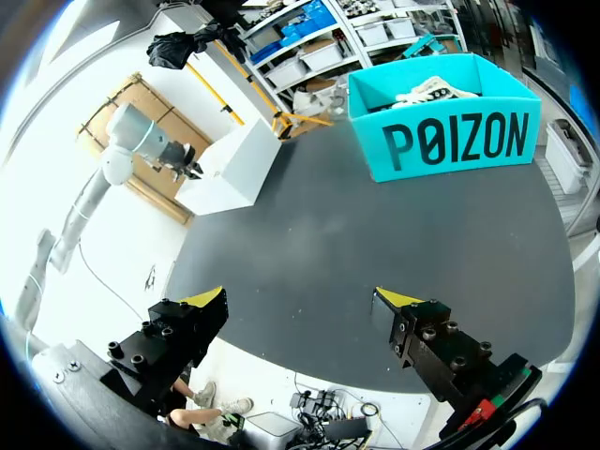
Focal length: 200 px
depth reading for the spot at (193, 327) (inches)	2.8
farther one between the spot at (150, 117) and the spot at (247, 251)	spot at (150, 117)
camera depth of the spot at (374, 207) (inches)	14.2
